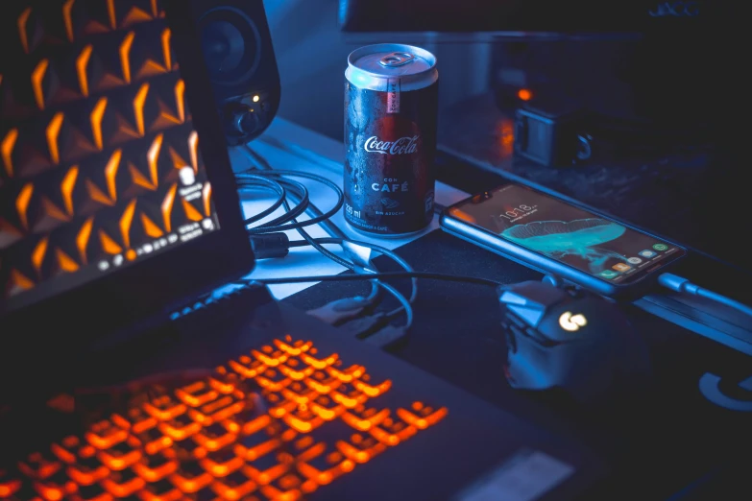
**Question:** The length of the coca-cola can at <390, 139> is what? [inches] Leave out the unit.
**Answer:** 4.7

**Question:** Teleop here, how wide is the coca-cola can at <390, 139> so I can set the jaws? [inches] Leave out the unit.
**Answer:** 2.2

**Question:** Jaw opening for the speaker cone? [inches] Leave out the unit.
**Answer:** 2.1

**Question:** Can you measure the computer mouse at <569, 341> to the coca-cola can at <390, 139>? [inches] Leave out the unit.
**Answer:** 7.5

